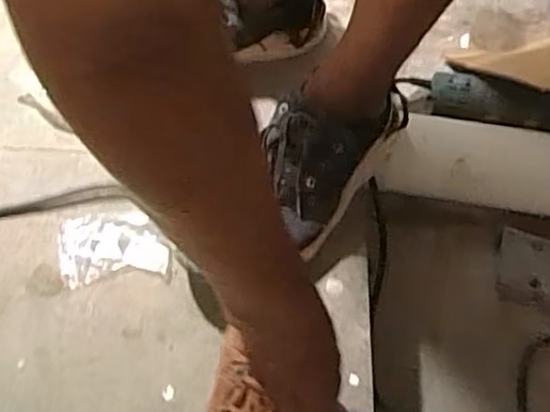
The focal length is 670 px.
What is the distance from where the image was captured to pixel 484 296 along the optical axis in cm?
72.9

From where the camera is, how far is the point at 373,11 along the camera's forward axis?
540mm

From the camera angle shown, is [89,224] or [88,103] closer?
[88,103]

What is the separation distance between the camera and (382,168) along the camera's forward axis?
2.403 ft

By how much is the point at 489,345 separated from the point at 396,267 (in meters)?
0.119

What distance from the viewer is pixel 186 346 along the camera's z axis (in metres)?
0.593

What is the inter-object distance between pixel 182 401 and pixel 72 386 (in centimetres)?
9.4

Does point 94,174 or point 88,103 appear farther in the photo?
point 94,174

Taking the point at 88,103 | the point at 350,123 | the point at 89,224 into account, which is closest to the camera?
the point at 88,103

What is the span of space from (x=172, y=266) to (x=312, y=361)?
190 mm

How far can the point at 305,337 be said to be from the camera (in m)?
0.487

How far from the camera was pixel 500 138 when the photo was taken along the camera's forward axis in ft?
2.395

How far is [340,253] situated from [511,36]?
0.462 meters

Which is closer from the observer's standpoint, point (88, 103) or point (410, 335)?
point (88, 103)

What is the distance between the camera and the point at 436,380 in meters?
0.685

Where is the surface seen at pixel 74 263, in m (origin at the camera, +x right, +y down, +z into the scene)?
(-0.189, 0.053, 0.624)

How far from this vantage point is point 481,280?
2.418ft

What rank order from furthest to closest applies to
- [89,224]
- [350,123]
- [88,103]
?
[89,224] > [350,123] > [88,103]

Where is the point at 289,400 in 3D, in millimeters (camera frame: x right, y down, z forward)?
(10, 139, 491)

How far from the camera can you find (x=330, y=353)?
0.503 metres

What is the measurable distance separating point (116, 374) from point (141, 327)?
0.150 ft

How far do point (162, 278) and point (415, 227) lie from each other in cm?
29.6

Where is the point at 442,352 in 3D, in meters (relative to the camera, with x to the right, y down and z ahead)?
(0.167, 0.147, 0.698)
